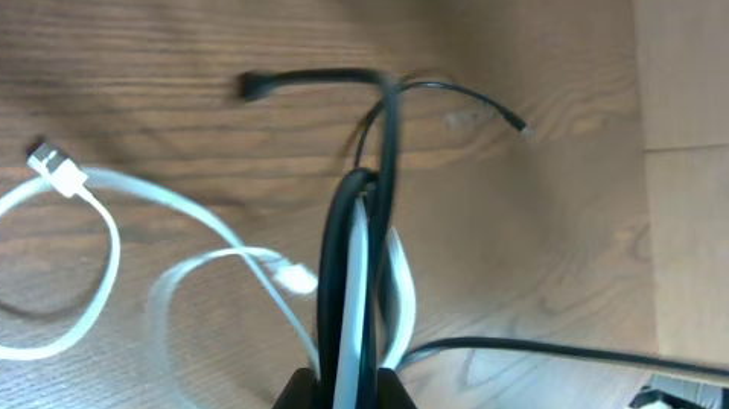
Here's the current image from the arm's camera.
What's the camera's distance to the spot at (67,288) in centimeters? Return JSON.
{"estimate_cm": 24.7}

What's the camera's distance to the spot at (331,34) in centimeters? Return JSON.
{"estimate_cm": 37.6}

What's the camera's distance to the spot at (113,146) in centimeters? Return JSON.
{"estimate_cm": 26.5}

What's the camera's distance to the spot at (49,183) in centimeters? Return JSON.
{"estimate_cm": 24.3}

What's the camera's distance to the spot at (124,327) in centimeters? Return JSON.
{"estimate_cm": 26.6}

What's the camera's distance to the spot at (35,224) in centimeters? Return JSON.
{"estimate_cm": 23.8}

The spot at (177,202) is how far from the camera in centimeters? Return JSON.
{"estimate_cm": 28.9}

